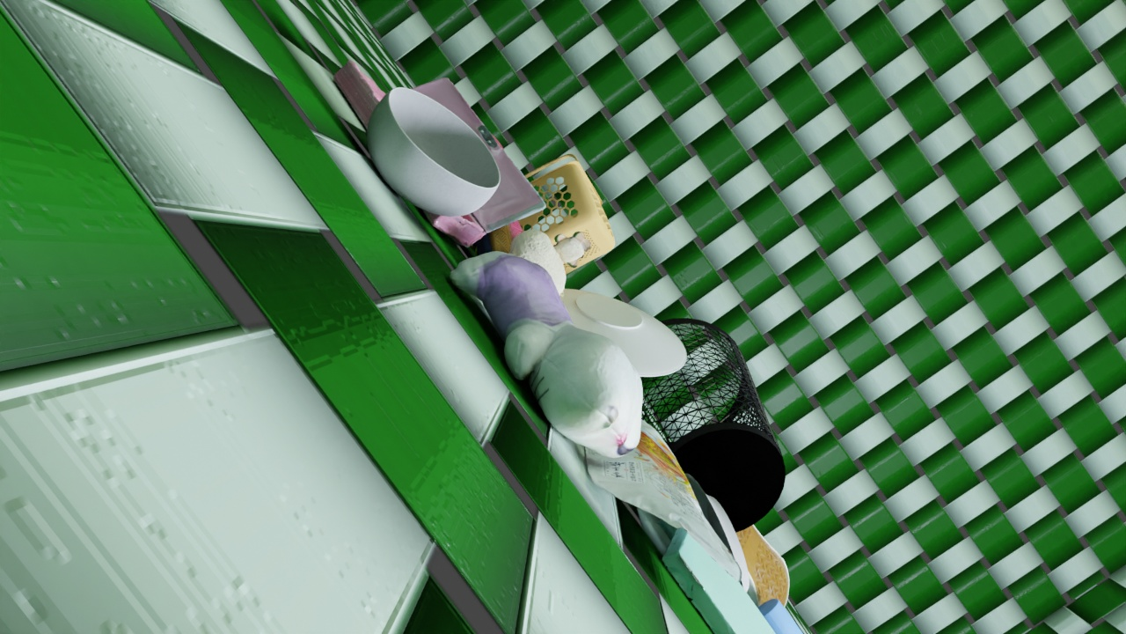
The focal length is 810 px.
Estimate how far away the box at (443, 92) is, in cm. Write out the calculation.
Opposite edges: (350, 59), (483, 237)
Physical size ≈ 25.2 cm
Size in the image = √((483 - 350)² + (237 - 59)²) = 222 px
Distance from the camera = focal length × physical size / size in the image = 810 × 25.2 / 222 = 91.9 cm
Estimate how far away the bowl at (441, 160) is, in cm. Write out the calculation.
Opposite edges: (373, 110), (487, 202)
Physical size ≈ 14.0 cm
Size in the image = √((487 - 373)² + (202 - 110)²) = 146 px
Distance from the camera = focal length × physical size / size in the image = 810 × 14.0 / 146 = 77.7 cm
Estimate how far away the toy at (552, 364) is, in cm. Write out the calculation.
Opposite edges: (484, 253), (633, 451)
Physical size ≈ 21.9 cm
Size in the image = √((633 - 484)² + (451 - 253)²) = 248 px
Distance from the camera = focal length × physical size / size in the image = 810 × 21.9 / 248 = 71.5 cm
